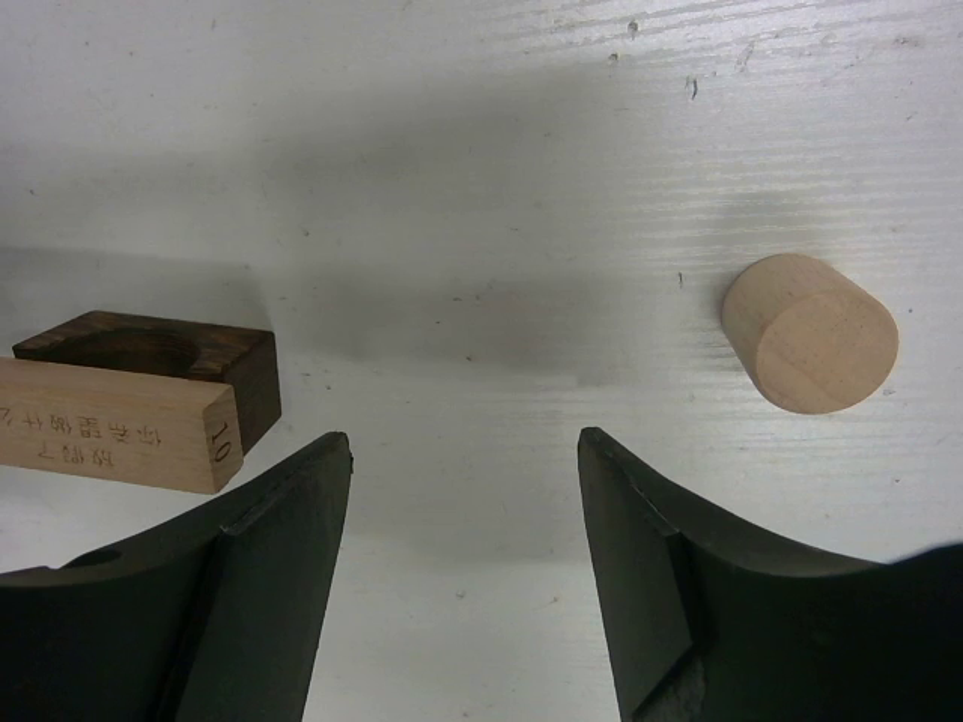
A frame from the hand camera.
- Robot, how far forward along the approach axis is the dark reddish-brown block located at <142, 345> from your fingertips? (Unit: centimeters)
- 2.9 cm
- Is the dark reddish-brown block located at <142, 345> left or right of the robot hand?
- Left
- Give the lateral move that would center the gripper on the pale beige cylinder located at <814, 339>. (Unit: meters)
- 0.073 m right
